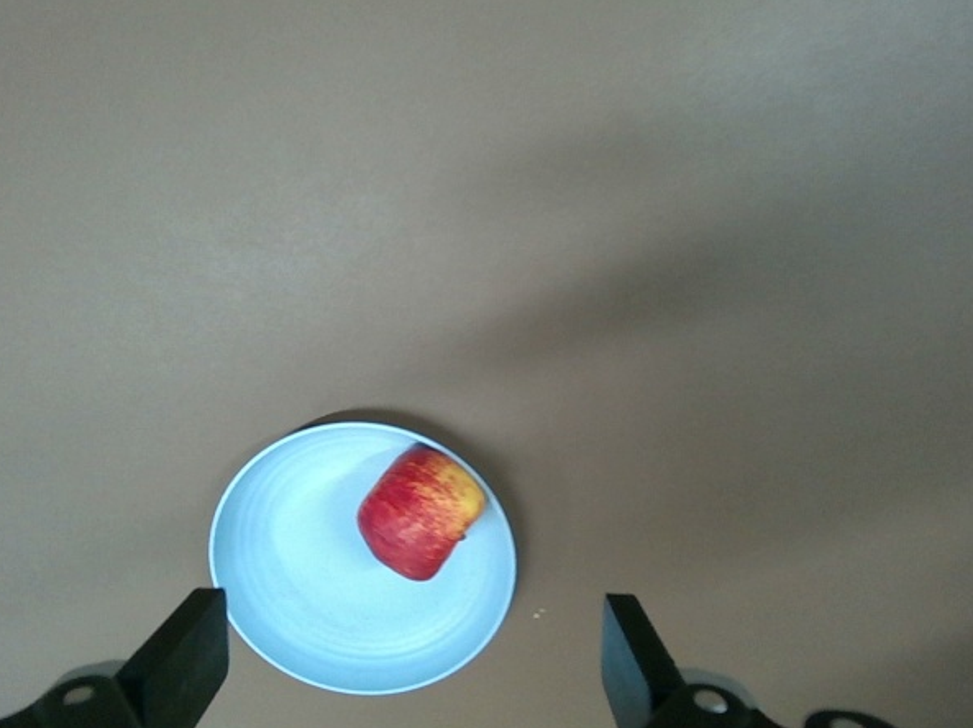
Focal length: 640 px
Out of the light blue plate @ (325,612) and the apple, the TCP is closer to the apple.
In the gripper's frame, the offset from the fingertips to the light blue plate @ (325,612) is 0.081 m to the left, 0.115 m down and 0.266 m forward.
